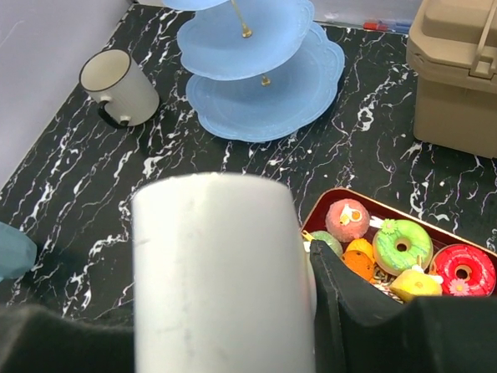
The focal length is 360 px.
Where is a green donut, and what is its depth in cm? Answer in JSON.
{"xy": [399, 233], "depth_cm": 42.9}
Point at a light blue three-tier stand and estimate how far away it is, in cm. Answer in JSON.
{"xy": [264, 60], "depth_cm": 47.9}
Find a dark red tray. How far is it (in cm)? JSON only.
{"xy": [445, 238], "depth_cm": 43.3}
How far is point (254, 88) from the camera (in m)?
0.608
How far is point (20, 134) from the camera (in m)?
0.681
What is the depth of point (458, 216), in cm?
45.5
